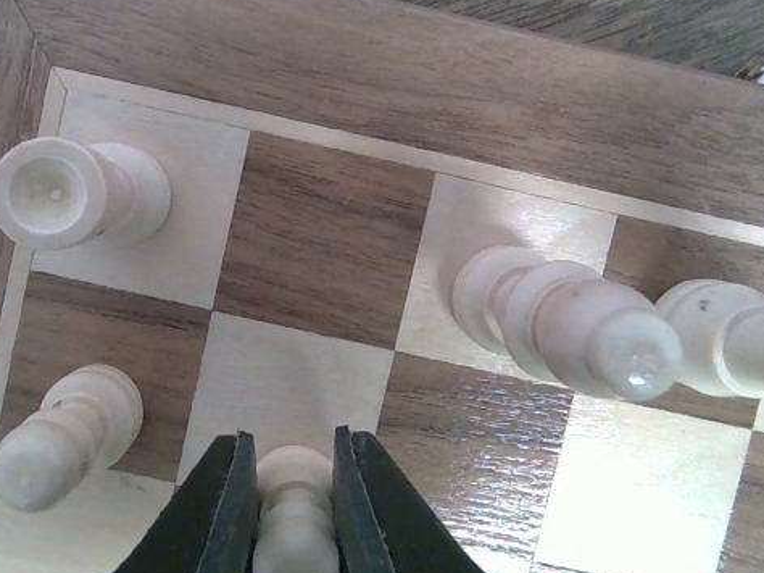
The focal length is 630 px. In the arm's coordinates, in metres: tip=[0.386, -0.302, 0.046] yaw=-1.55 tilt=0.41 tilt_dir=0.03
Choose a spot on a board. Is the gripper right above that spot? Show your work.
Board: pixel (282, 315)
Where the gripper would land: (295, 469)
Offset right in the picture ≈ -0.002 m
Offset up in the picture ≈ 0.022 m
Picture right, in the arm's axes = (cos(yaw), sin(yaw)) = (cos(-1.55), sin(-1.55)) = (0.021, -1.000)
Picture up, in the arm's axes = (-sin(yaw), cos(yaw)) = (1.000, 0.021)
Move = offset right * picture right + offset up * picture up = -0.002 * (0.021, -1.000) + 0.022 * (1.000, 0.021) = (0.022, 0.002) m
Target = tip + move = (0.386, -0.302) + (0.022, 0.002) = (0.408, -0.300) m
Length of the move = sqrt(0.022^2 + 0.002^2) = 0.022 m
Lined up (within 0.02 m)? 0.022 >= 0.02, so no
